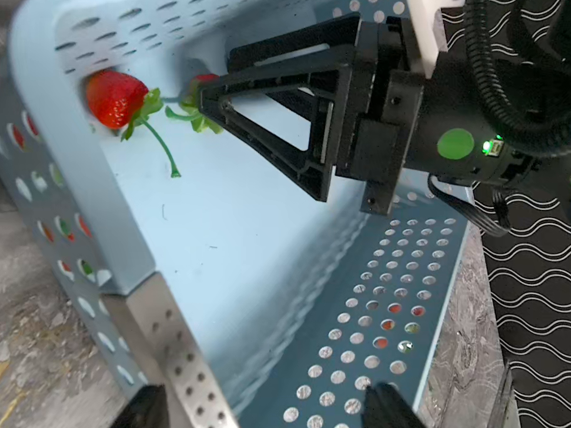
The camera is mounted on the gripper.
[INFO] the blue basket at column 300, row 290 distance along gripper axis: 15.4 cm.
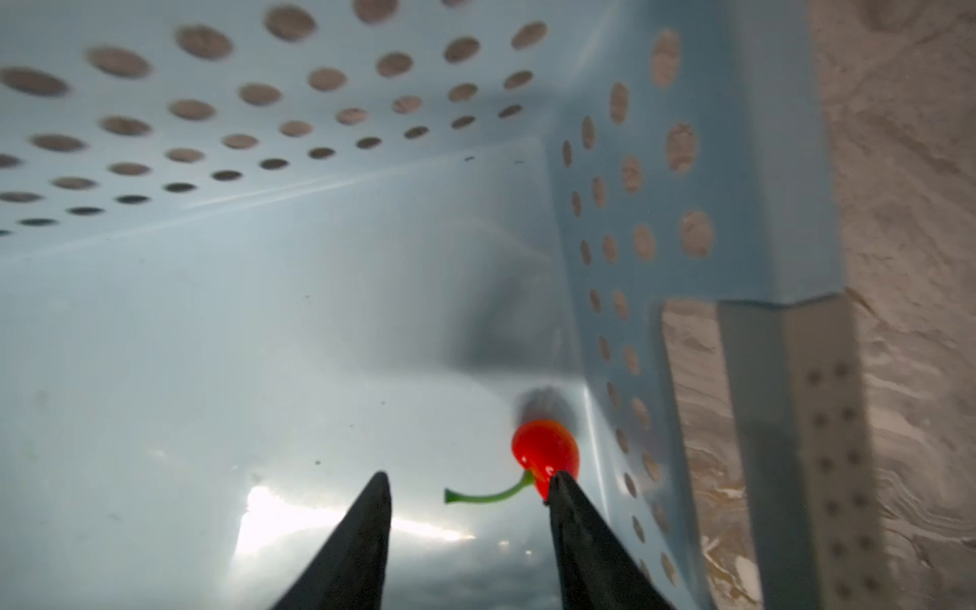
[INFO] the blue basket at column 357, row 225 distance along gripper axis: 6.0 cm.
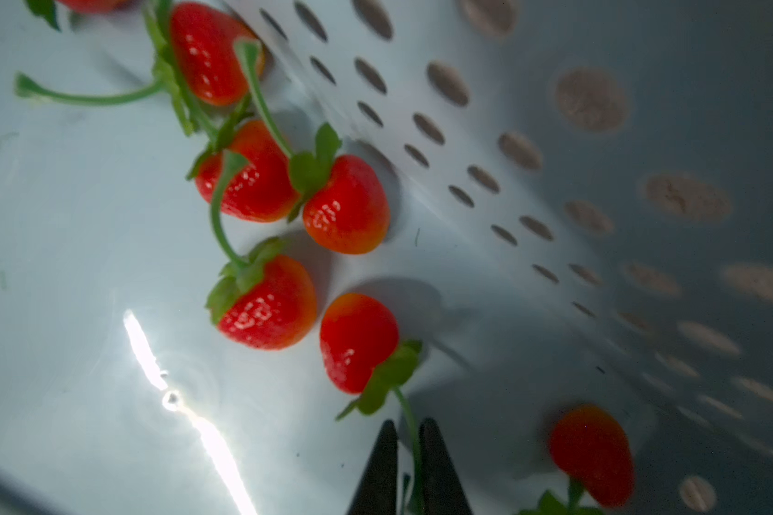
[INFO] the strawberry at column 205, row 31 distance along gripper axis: 3.1 cm.
